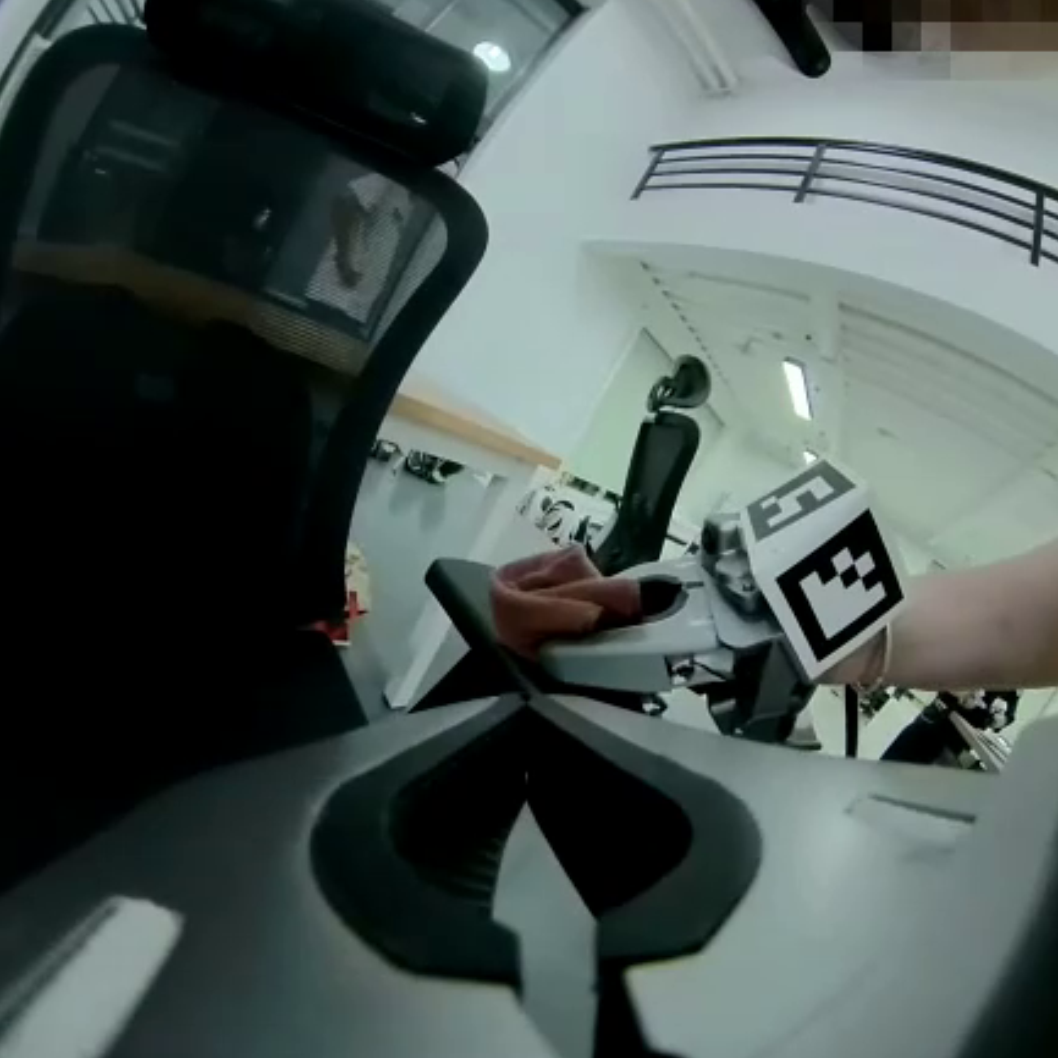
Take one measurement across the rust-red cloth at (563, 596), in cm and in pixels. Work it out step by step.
Physical size ≈ 4.9 cm
Edge pixels: (549, 553), (576, 634)
Size in the image = √((576 − 549)² + (634 − 553)²) = 85 px
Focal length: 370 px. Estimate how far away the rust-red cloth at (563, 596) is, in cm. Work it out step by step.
Depth = focal length × physical size ÷ size in the image = 370 × 4.9 ÷ 85 = 21.3 cm
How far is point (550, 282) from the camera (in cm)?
275.5
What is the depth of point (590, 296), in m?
3.009
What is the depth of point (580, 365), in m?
3.342
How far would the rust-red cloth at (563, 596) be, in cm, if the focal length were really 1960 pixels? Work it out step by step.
Depth = focal length × physical size ÷ size in the image = 1960 × 4.9 ÷ 85 = 113.0 cm
